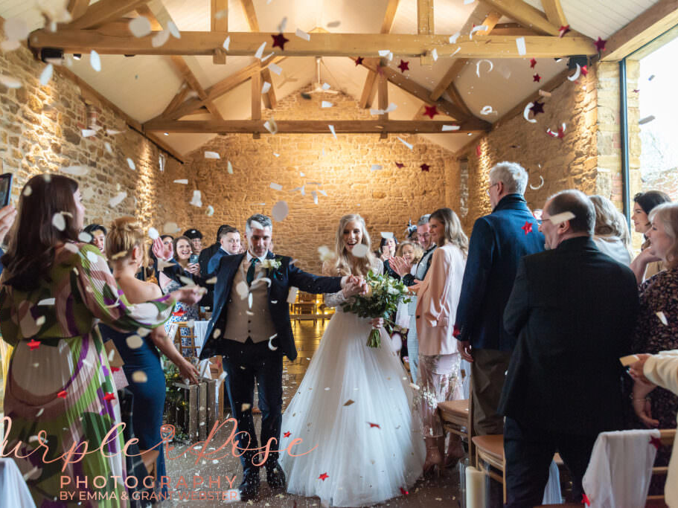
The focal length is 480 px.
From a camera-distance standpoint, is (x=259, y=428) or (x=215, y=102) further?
(x=215, y=102)

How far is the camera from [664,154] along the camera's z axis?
4.81 meters

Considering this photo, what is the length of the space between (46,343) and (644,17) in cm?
555

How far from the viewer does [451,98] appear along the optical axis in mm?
9017

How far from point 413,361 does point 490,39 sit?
12.5ft

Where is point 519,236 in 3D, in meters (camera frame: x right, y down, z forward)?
(0.87, -0.09, 2.32)

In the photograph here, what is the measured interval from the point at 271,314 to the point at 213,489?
103 cm

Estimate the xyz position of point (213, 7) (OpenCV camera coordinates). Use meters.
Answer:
(-1.43, -2.82, 5.52)

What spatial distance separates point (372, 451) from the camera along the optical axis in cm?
254

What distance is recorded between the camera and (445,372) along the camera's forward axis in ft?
9.94

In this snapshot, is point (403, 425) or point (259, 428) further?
point (259, 428)

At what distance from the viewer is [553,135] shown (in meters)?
6.45

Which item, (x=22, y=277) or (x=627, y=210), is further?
(x=627, y=210)

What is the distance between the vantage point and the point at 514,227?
2322 millimetres

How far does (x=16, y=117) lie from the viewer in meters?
4.93

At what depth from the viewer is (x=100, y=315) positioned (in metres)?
1.52

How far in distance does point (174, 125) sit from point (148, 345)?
7610 mm

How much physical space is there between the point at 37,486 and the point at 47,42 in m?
5.17

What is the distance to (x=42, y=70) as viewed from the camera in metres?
5.46

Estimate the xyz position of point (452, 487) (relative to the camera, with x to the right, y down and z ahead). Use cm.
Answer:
(63, 130, 267)

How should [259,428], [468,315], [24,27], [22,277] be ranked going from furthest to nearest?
[24,27] → [259,428] → [468,315] → [22,277]

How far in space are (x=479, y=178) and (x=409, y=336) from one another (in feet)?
21.5

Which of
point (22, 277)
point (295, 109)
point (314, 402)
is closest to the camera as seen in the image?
point (22, 277)
